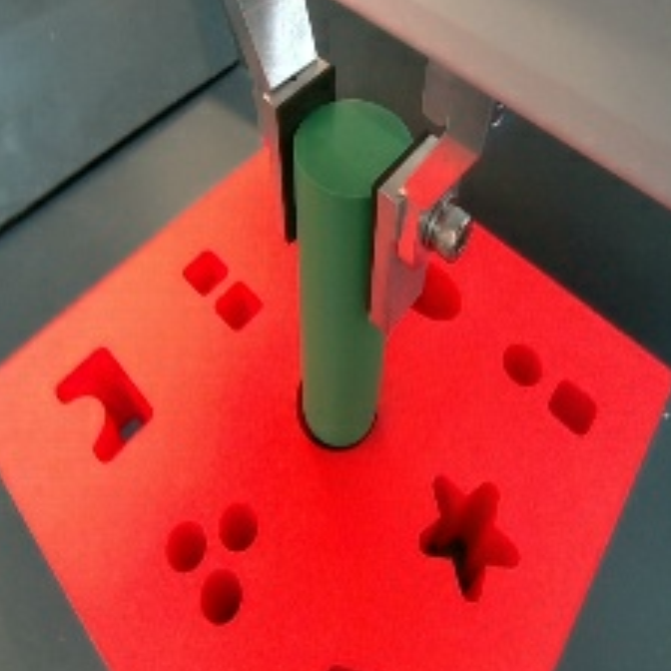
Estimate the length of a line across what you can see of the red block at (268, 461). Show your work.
Physical size ~ 24.9 cm
Opposite edges: (17, 354), (585, 596)
Apparent size = sqrt((585 - 17)**2 + (596 - 354)**2) = 617 px
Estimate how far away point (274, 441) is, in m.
0.195
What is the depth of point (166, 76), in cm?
37.5
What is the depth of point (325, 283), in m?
0.138
